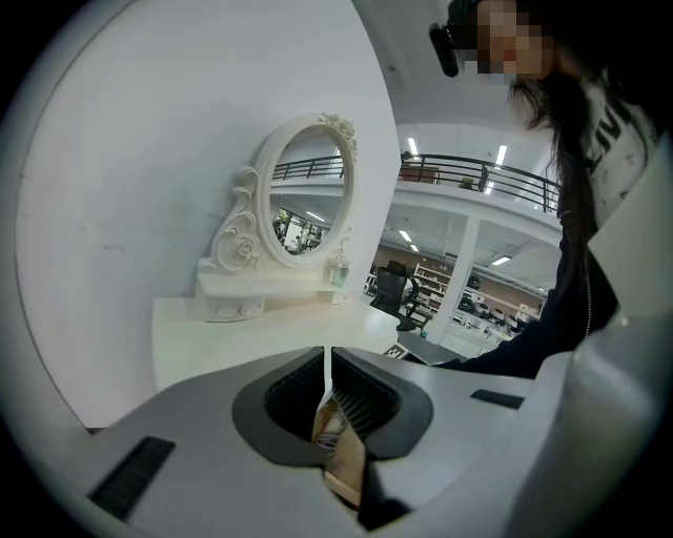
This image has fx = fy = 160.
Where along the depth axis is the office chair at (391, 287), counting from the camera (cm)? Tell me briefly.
The distance between the lens and the office chair at (391, 287) is 205.8 cm.
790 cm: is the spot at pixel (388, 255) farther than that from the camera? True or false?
False.
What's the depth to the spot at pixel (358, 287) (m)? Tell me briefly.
Relative to the camera, the spot at pixel (358, 287) sits at a depth of 1.279 m.
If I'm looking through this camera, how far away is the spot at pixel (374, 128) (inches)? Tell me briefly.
The spot at pixel (374, 128) sits 30.7 in from the camera.
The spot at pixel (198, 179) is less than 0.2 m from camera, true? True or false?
False.
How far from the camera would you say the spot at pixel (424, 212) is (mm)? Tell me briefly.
The spot at pixel (424, 212) sits 2885 mm from the camera.
